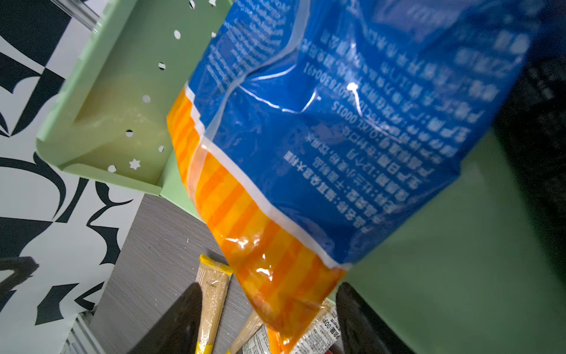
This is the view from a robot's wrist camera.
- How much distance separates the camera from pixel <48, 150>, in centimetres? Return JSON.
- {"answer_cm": 12.2}
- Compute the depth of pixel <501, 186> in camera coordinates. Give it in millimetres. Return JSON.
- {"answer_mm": 92}
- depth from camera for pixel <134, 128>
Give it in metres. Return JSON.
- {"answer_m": 0.163}
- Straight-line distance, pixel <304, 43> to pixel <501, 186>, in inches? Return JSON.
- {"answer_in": 4.3}
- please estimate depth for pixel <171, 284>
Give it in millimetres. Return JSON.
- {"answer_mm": 498}
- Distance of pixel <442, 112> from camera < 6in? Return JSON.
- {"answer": true}
